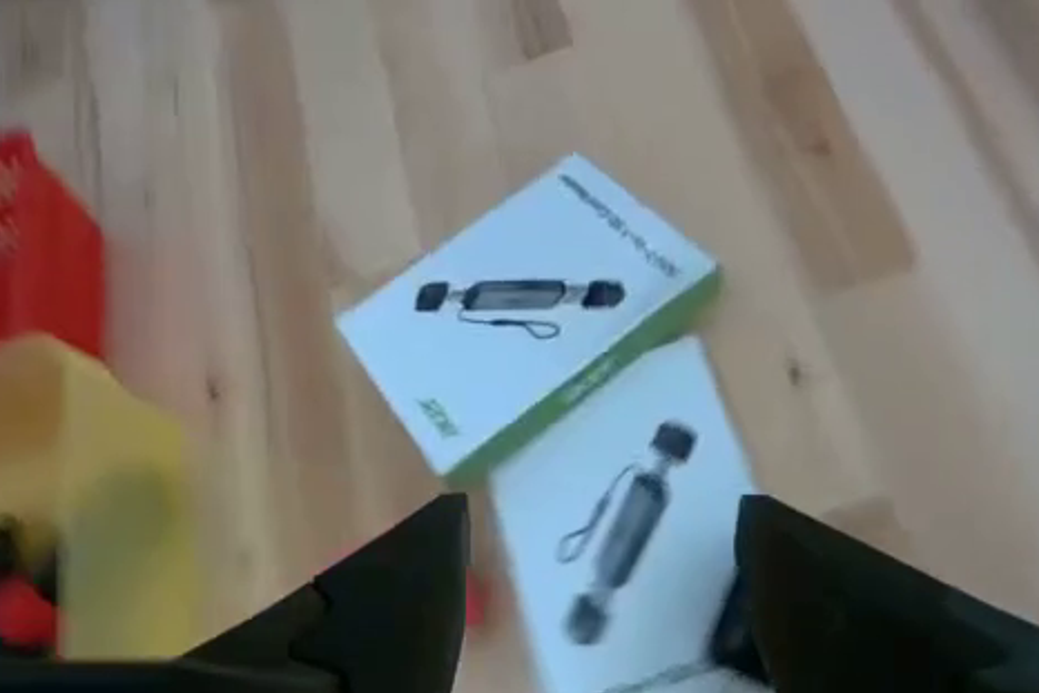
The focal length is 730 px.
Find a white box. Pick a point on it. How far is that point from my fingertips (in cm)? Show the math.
Where the fingertips would meet: at (609, 529), depth ≈ 11.0 cm
White box: at (569, 266), depth ≈ 25.6 cm
Forward = object depth - fingertip depth = 25.6 - 11.0 = 14.6 cm
Right of the fingertips ≈ 0.0 cm
Down from the fingertips ≈ -6.8 cm
Distance = sqrt(forward^2 + right^2 + down^2) = sqrt(14.6^2 + 0.0^2 + (-6.8)^2) = 16.1 cm
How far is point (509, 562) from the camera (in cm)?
23.9
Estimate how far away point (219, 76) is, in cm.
36.5
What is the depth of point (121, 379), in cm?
31.7
